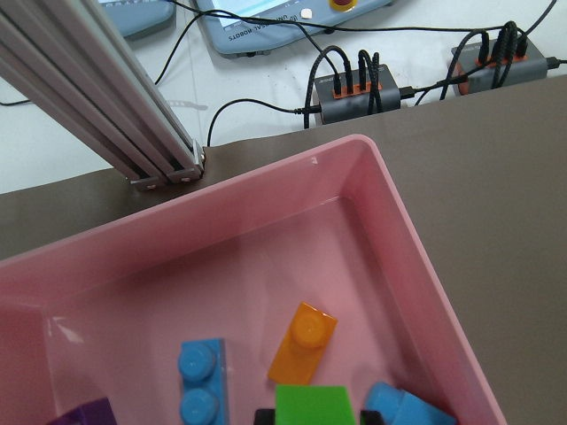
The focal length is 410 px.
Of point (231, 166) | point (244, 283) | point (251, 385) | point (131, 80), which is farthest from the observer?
point (231, 166)

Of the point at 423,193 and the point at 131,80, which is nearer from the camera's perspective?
the point at 131,80

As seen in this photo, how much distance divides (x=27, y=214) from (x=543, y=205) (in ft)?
1.584

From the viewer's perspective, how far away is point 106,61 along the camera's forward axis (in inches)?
8.91

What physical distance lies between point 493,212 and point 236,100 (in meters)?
0.303

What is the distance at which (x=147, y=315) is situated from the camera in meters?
0.362

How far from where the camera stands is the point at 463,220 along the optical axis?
361 mm

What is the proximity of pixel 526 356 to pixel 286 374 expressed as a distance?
192 millimetres

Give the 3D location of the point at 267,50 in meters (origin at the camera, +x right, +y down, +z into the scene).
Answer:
(-0.022, -0.211, 0.537)

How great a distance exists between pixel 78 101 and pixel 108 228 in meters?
0.086

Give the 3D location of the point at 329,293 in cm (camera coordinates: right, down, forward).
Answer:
(3.8, 7.1, 35.2)

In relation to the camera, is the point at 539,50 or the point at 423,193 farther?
the point at 539,50

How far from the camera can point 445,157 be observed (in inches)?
14.92

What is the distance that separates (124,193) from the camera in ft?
1.301

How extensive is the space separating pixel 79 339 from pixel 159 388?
0.283ft

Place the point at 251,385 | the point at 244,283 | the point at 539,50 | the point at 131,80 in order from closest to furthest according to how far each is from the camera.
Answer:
1. the point at 131,80
2. the point at 251,385
3. the point at 244,283
4. the point at 539,50

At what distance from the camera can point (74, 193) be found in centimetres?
40.3

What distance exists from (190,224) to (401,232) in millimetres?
160

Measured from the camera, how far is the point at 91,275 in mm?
348

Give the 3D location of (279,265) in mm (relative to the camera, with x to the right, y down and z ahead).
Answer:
(-5, 48, 363)

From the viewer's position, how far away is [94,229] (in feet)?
0.933

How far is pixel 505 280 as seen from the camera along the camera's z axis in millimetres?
343
